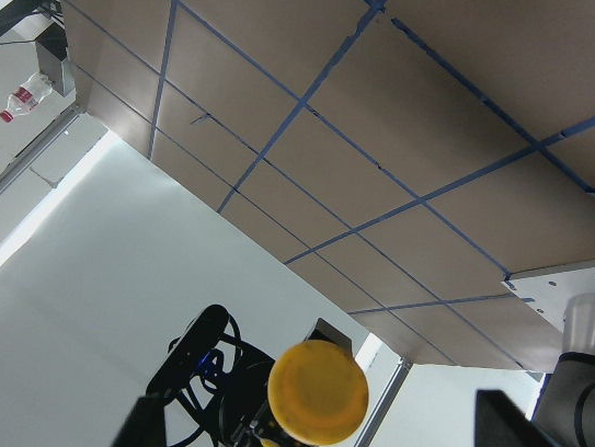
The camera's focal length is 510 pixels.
<question>What's the spatial distance between point (347, 310) and point (494, 13)?
[a] 377 millimeters
[b] 534 millimeters
[c] 756 millimeters
[d] 1070 millimeters</question>
<answer>d</answer>
<question>what depth is point (287, 79) at
[a] 744 millimeters
[b] 1337 millimeters
[c] 414 millimeters
[d] 2404 millimeters</question>
<answer>a</answer>
<question>Looking at this photo, what's the depth of point (9, 311)?
[a] 474 millimeters
[b] 2244 millimeters
[c] 1031 millimeters</question>
<answer>b</answer>
<question>Could you estimate how far point (340, 15) is from the camera?
[a] 340 millimeters
[b] 591 millimeters</question>
<answer>b</answer>
<question>Tell me the distance from the viewpoint to point (494, 13).
[a] 482 millimeters
[b] 246 millimeters
[c] 946 millimeters
[d] 125 millimeters</question>
<answer>a</answer>
<question>how far between point (428, 87) and point (287, 79)
[a] 122 millimeters
[b] 417 millimeters
[c] 226 millimeters</question>
<answer>c</answer>
